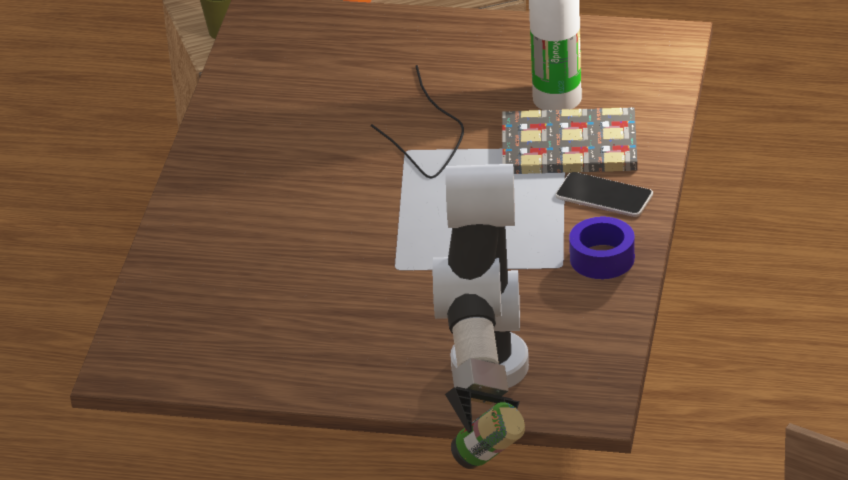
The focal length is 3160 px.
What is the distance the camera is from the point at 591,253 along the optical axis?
5.26m

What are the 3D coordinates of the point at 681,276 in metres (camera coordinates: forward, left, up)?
(6.620, -0.540, -0.077)

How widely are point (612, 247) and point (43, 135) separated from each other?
2.16 meters

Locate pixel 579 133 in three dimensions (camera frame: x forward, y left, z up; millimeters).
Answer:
(5576, -275, 188)

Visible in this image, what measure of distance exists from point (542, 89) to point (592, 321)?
1.984 ft

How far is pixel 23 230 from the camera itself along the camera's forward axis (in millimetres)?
6866

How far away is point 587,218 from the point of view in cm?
541.5

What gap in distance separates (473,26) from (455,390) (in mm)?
1251

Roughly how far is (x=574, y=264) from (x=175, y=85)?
1.67 metres

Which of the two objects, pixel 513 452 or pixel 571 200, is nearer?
pixel 571 200

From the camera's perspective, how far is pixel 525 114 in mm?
5630

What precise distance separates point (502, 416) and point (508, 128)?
3.112 feet

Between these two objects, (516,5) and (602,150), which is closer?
(602,150)

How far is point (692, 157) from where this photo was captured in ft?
22.78

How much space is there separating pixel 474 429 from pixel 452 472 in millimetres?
1391

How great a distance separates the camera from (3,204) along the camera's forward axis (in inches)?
273.37

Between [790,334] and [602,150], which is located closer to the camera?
[602,150]

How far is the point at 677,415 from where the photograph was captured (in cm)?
627.6

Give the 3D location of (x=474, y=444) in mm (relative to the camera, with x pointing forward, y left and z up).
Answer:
(4800, -77, -311)

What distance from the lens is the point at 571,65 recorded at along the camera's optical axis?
18.411 feet

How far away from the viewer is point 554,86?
5.63 metres
